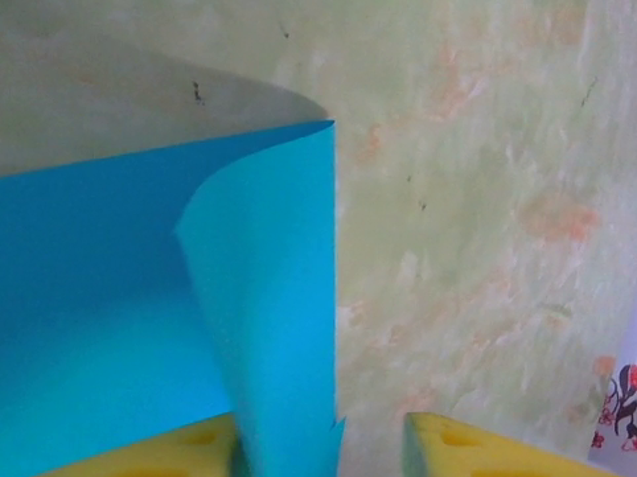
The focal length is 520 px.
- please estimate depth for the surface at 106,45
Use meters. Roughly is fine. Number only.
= 0.10
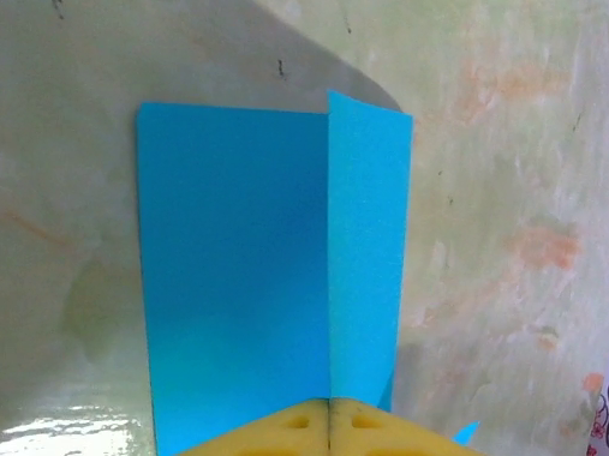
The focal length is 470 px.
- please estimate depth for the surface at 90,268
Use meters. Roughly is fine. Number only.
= 0.10
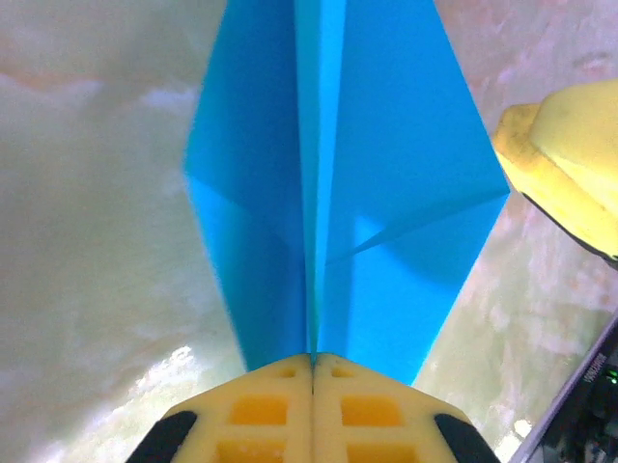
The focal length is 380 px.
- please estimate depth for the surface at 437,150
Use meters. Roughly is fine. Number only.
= 0.10
